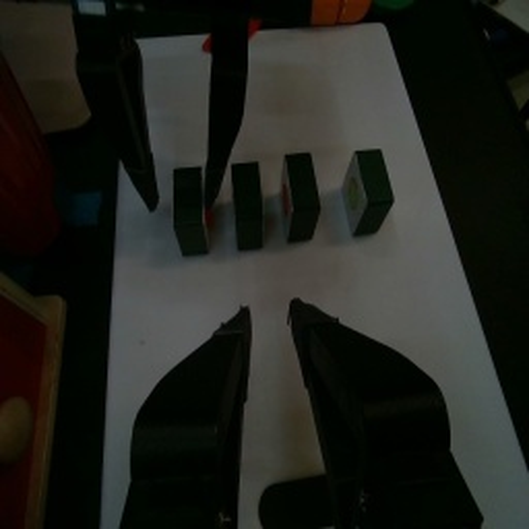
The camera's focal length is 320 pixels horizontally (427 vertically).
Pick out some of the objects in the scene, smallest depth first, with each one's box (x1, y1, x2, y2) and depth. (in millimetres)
- red object: [0, 295, 45, 529]; 177 mm
- red object: [0, 54, 60, 256]; 202 mm
- red object: [203, 19, 260, 54]; 293 mm

